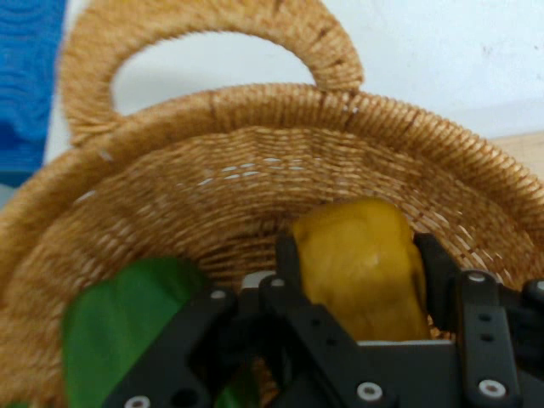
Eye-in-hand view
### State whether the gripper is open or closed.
Partly open, around an object

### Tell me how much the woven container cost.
Can't tell from the photo

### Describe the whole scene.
A black gripper reaches into a woven wicker basket with a looped handle. A yellow object that looks like a bell pepper sits between its fingers, and a green one lies to the left. Behind the basket are a white surface and something blue in the corner.

### Of the yellow fruit at (361,264) and the wicker basket at (256,144), which lies nearer to the camera? Answer in a sentence.
Pretty sure it's the yellow fruit.

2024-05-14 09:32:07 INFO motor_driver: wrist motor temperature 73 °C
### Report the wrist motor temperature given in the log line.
The logged wrist motor temperature is 73 °C.

